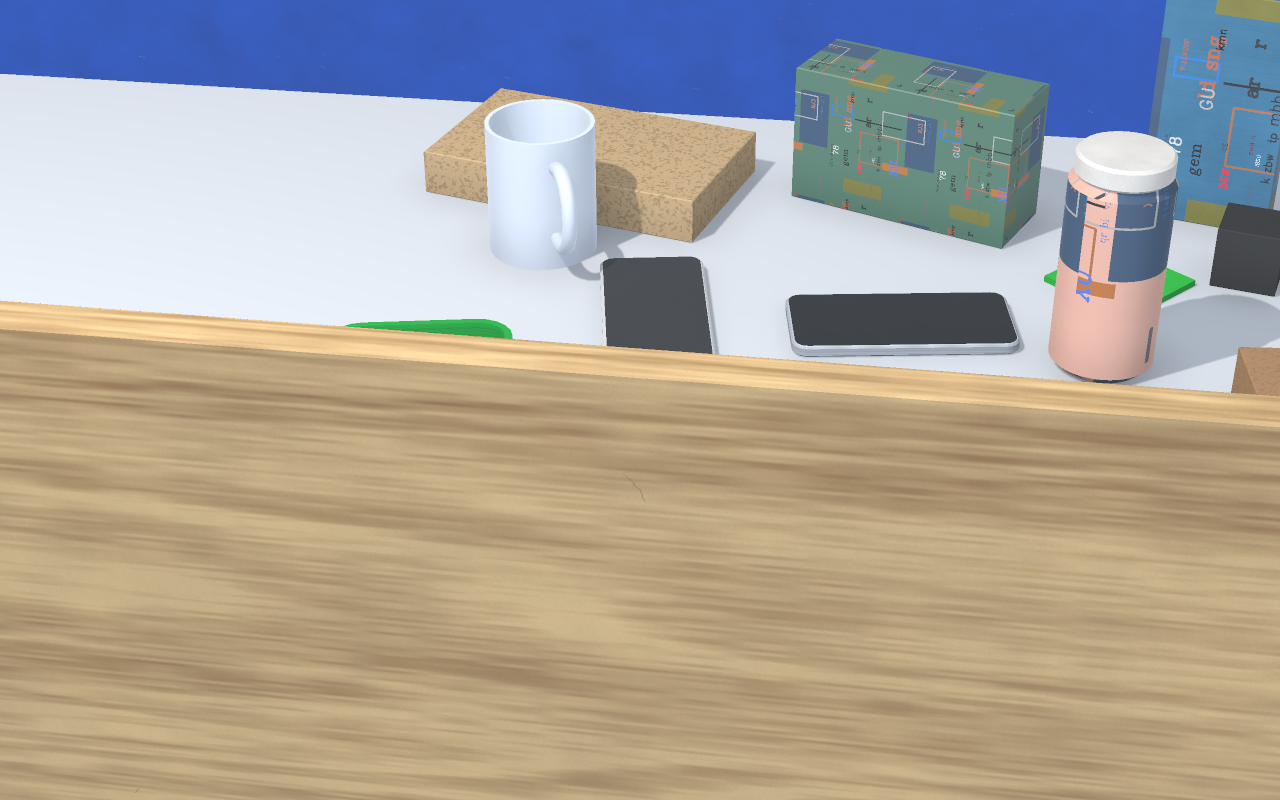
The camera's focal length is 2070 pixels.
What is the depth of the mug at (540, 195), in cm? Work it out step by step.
Physical span ≈ 12.2 cm
Endpoints: (538, 99), (543, 269)
Apparent span = √((543 − 538)² + (269 − 99)²) = 170 px
Depth = focal length × physical span ÷ apparent span = 2070 × 12.2 ÷ 170 = 148.6 cm
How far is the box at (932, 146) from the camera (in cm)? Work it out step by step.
Physical span ≈ 18.0 cm
Endpoints: (795, 117), (1040, 169)
Apparent span = √((1040 − 795)² + (169 − 117)²) = 250 px
Depth = focal length × physical span ÷ apparent span = 2070 × 18.0 ÷ 250 = 149.0 cm
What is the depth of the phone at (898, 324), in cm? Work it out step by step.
Physical span ≈ 14.8 cm
Endpoints: (788, 325), (1014, 323)
Apparent span = √((1014 − 788)² + (325 − 323)²) = 226 px
Depth = focal length × physical span ÷ apparent span = 2070 × 14.8 ÷ 226 = 135.6 cm
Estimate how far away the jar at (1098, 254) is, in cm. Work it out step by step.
Physical span ≈ 6.4 cm
Endpoints: (1060, 249), (1166, 264)
Apparent span = √((1166 − 1060)² + (264 − 249)²) = 107 px
Depth = focal length × physical span ÷ apparent span = 2070 × 6.4 ÷ 107 = 123.8 cm
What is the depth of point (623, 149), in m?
1.53
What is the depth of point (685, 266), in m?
1.43
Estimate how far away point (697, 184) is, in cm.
148.0
